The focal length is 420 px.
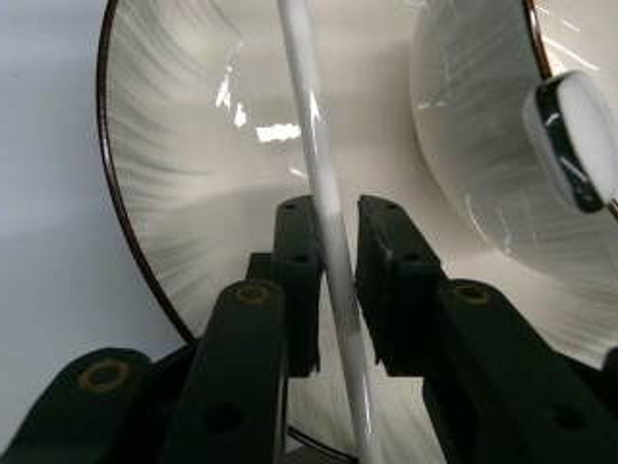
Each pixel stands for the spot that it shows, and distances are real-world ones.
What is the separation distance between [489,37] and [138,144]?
7.6 cm

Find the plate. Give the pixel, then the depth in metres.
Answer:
[180, 194], 0.106 metres

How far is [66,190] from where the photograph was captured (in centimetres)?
10.8

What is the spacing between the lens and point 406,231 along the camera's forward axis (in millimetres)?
86

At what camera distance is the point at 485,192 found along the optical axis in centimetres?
9.5

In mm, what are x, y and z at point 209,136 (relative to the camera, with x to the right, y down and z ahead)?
(-27, -26, 116)

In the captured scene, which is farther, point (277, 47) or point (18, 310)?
point (277, 47)

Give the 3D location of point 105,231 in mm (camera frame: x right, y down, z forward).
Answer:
(-53, 0, 109)

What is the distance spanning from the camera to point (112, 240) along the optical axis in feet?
0.361

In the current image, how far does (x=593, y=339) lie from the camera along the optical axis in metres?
0.135

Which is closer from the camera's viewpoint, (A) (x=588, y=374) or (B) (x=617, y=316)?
(A) (x=588, y=374)

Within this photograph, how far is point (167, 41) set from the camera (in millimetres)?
105

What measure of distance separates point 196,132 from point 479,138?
0.071 meters

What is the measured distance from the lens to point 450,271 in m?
0.142

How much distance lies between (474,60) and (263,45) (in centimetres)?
6.8

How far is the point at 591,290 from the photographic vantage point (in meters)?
0.146

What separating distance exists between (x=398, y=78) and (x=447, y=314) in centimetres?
10.5

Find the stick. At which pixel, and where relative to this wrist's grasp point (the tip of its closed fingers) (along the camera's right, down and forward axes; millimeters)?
[309,116], offset (-10, -27, -20)
